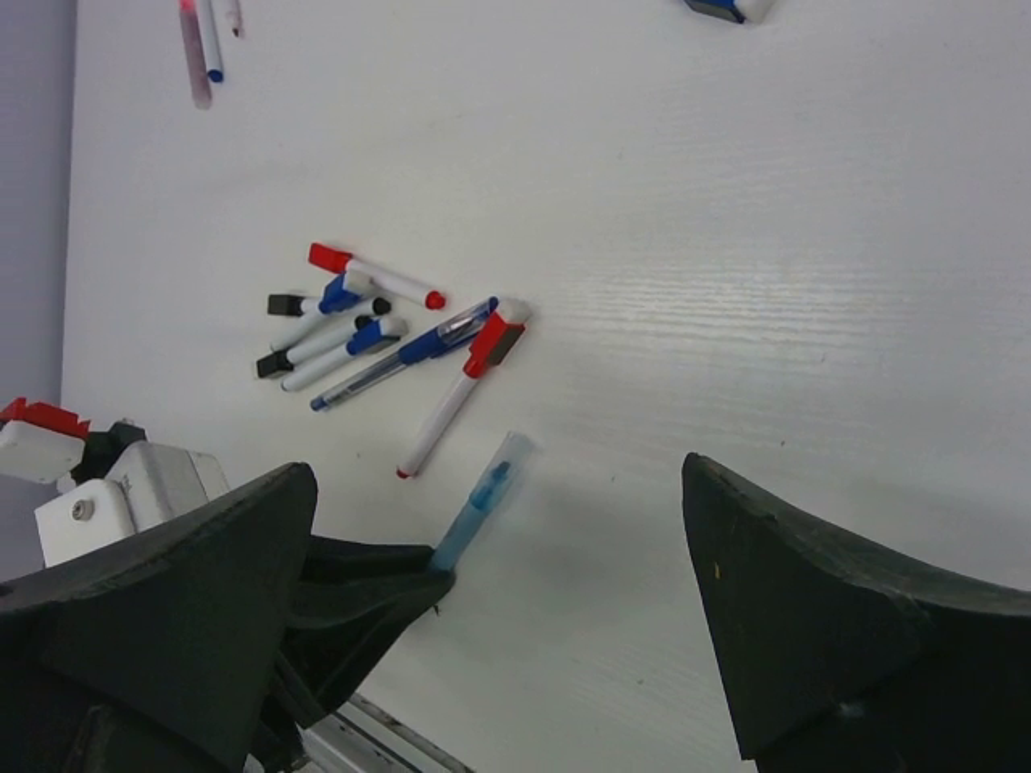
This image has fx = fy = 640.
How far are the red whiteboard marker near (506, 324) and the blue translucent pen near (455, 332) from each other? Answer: 1.4in
